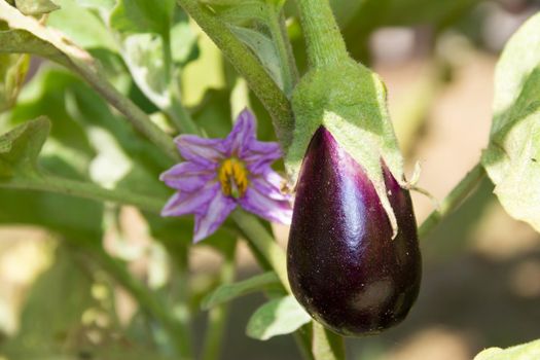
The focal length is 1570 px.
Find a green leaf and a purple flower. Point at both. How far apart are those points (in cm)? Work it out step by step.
Green leaf: at (239, 289), depth ~ 64.8 cm
Purple flower: at (226, 178), depth ~ 68.8 cm
Difference in the image plane ~ 4.6 cm
Depth difference = 68.8 - 64.8 = 4.0 cm
Straight-line distance = sqrt(difference in the image plane**2 + depth difference**2) = sqrt(4.6**2 + 4.0**2) = 6.1 cm
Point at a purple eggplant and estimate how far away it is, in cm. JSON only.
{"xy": [351, 244], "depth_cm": 57.4}
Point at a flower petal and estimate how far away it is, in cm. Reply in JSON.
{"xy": [190, 201], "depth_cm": 68.7}
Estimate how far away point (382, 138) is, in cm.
58.3
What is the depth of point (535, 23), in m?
0.69
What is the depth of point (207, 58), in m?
0.87
